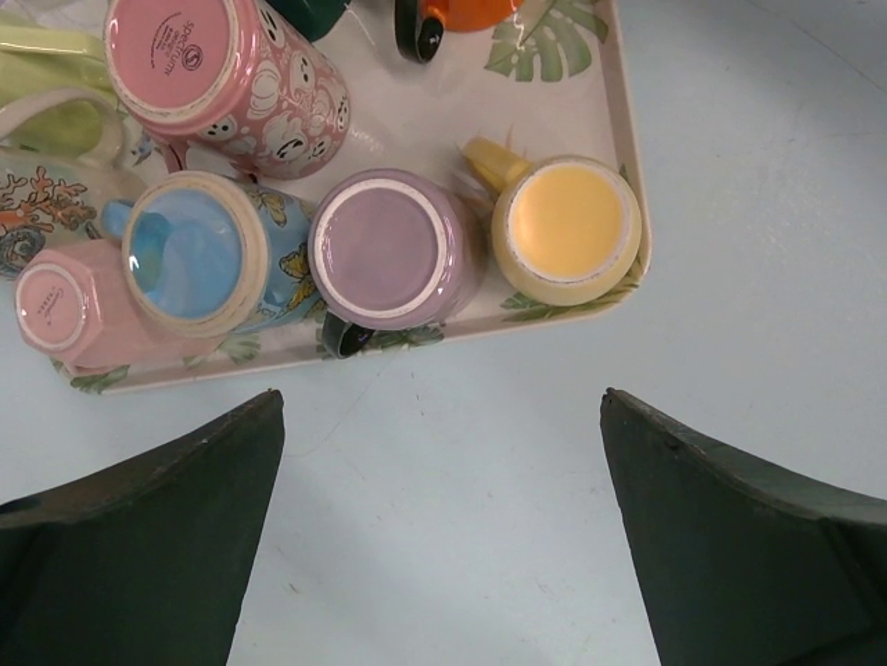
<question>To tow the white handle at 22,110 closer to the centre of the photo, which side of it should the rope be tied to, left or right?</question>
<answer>Right.</answer>
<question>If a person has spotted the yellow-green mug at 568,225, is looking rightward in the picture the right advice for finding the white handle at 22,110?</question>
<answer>No.</answer>
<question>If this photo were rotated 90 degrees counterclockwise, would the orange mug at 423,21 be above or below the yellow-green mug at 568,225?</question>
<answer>Below.</answer>
